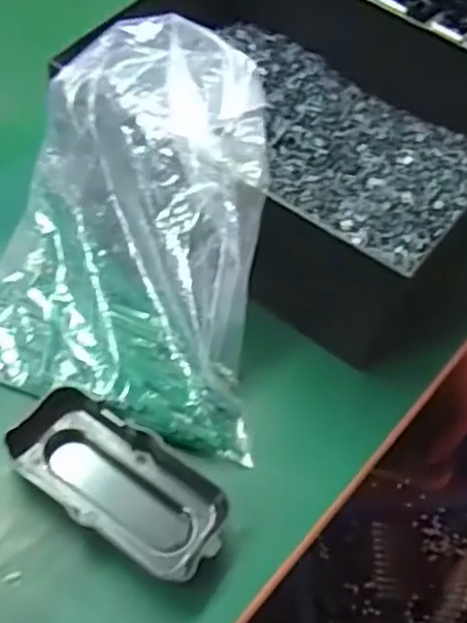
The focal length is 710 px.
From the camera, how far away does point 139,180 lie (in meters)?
0.371

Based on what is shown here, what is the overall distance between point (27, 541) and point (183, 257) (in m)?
0.159

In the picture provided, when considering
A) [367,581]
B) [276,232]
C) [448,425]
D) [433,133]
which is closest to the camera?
[276,232]

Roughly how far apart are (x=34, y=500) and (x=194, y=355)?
0.107 m

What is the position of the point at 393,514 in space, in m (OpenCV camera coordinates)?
(0.160, 0.204, 0.710)

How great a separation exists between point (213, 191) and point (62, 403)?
130 mm

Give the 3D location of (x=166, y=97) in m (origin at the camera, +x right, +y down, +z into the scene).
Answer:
(-0.035, -0.109, 0.372)

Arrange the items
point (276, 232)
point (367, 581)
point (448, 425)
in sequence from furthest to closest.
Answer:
point (448, 425) > point (367, 581) > point (276, 232)

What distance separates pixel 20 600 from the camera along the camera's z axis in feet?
1.020

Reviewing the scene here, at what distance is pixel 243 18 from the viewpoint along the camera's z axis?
514 millimetres

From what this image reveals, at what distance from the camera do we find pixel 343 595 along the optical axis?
0.728m

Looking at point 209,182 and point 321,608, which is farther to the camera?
point 321,608

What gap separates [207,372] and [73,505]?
3.64 inches

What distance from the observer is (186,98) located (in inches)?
14.55

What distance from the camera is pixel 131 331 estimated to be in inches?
14.58

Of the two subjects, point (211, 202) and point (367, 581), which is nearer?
point (211, 202)

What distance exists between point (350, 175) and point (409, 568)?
433 mm

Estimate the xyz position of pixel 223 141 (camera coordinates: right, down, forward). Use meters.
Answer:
(-0.005, -0.084, 0.360)

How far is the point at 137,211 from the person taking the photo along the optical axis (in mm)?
371

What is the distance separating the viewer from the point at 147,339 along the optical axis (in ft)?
1.213

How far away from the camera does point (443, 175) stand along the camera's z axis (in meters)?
0.431

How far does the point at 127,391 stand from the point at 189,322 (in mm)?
48

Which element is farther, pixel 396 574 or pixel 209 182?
pixel 396 574
